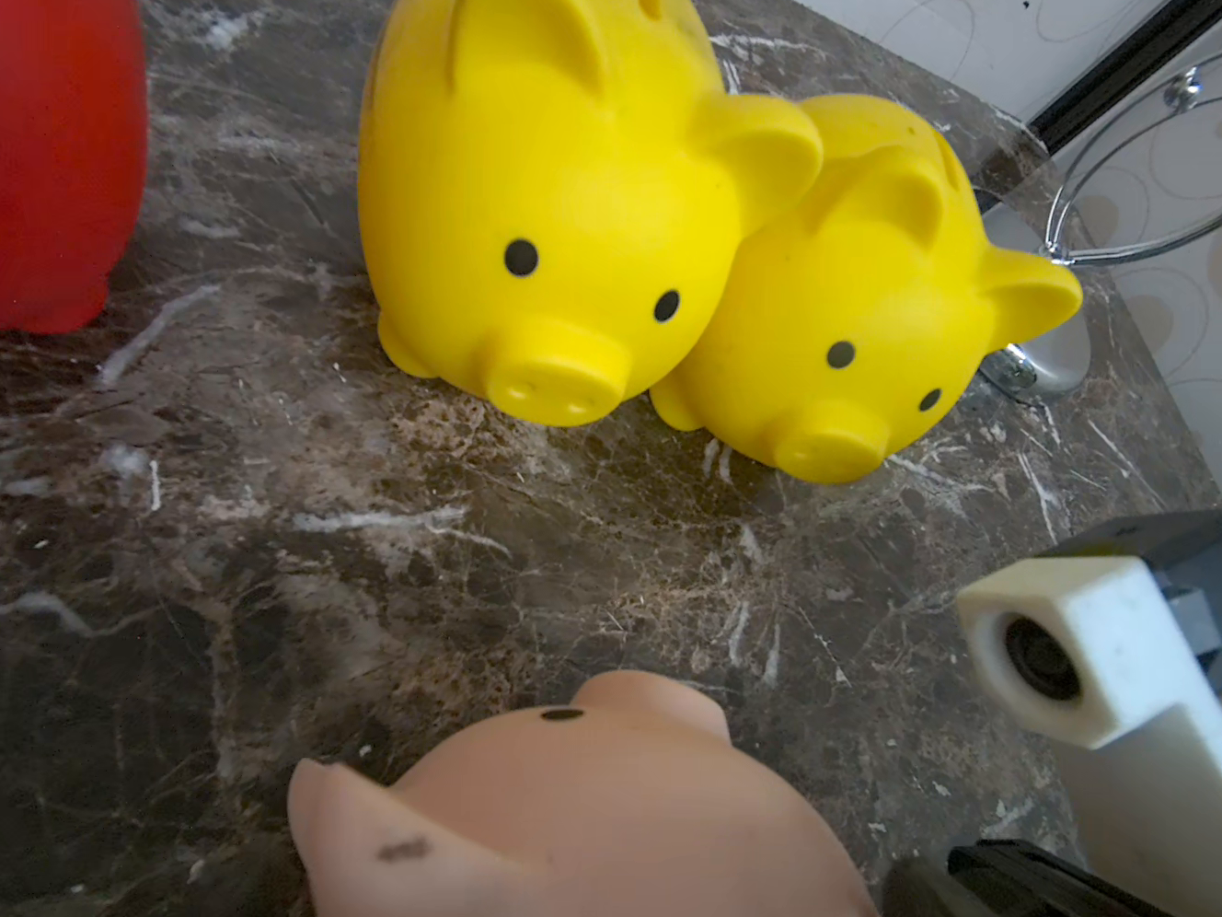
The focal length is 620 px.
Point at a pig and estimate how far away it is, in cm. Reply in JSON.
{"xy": [567, 173], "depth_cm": 12.5}
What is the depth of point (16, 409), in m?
0.145
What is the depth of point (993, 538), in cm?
32.1
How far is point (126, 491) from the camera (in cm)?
15.0
